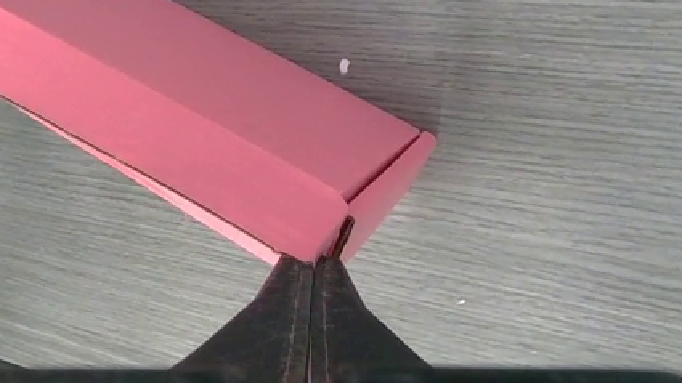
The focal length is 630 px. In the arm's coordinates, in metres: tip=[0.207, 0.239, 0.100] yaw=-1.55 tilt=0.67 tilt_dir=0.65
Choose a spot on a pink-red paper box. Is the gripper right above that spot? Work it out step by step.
Pink-red paper box: pixel (244, 138)
Going straight down, the gripper lands at: (360, 224)
Error right in the picture ~ -0.026 m
Error up in the picture ~ 0.026 m
Picture right, in the arm's axes = (cos(yaw), sin(yaw)) = (cos(-1.55), sin(-1.55)) = (0.021, -1.000)
Picture up, in the arm's axes = (-sin(yaw), cos(yaw)) = (1.000, 0.021)
Move = error right * picture right + error up * picture up = -0.026 * (0.021, -1.000) + 0.026 * (1.000, 0.021) = (0.025, 0.027) m
Goal = tip + move = (0.207, 0.239) + (0.025, 0.027) = (0.232, 0.266) m
Distance to move = sqrt(0.025**2 + 0.027**2) = 0.037 m
Lined up (within 0.02 m)? 0.037 >= 0.02, so no
